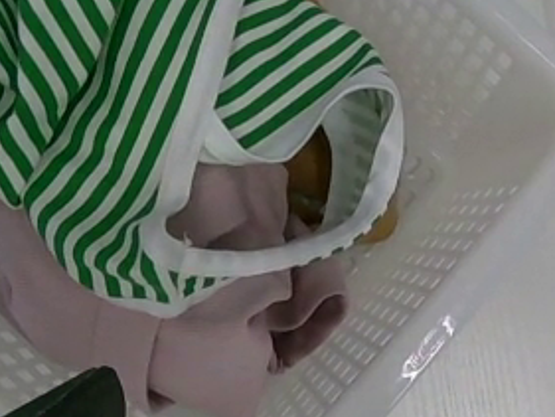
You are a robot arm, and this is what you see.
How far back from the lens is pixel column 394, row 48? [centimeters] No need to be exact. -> 37
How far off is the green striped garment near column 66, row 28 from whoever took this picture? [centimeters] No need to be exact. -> 28
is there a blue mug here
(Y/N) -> N
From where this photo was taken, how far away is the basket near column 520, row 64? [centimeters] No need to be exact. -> 32
